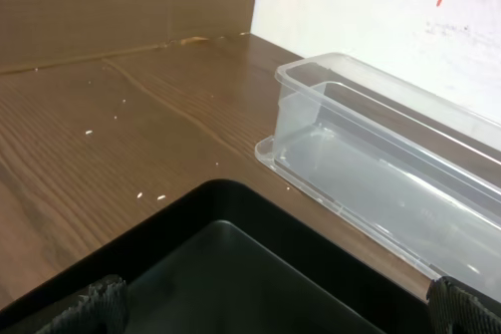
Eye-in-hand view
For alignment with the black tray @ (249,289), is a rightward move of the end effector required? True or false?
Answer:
false
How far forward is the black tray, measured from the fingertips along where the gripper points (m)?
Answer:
about 0.108 m
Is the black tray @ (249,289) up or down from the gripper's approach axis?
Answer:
down
